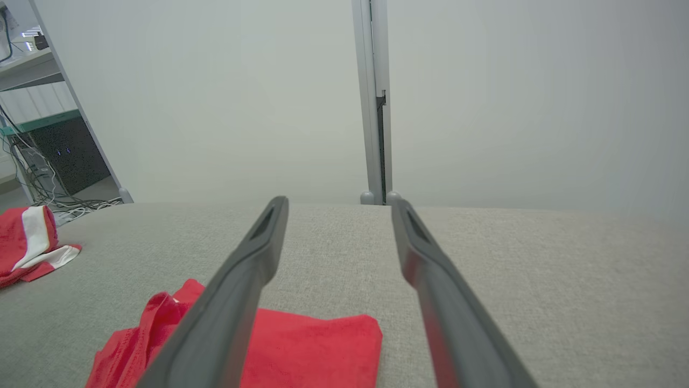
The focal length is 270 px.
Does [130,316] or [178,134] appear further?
[178,134]

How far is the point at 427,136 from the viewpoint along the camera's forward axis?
0.61 m

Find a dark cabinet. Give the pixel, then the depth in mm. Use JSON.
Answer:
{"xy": [70, 157], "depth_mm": 1649}

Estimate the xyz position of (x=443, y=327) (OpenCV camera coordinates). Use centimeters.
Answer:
(2.4, 3.2, 6.1)

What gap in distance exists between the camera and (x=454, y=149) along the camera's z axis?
0.61m

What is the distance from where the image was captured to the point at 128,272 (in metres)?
0.33

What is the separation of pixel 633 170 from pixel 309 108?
2.380 feet

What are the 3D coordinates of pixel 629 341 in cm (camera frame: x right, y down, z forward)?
(21.9, 11.6, 18.5)

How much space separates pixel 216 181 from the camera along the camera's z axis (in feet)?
2.80

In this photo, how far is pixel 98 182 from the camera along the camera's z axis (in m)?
1.78

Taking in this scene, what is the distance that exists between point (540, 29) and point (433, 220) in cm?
42.4

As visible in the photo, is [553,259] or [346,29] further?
[346,29]

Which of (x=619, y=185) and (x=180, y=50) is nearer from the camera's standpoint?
(x=619, y=185)

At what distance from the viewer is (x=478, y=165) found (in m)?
0.61

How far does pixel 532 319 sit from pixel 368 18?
57.7cm

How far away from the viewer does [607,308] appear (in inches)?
8.36

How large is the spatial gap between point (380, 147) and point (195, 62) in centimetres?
53.5

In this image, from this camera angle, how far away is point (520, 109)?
0.53 m
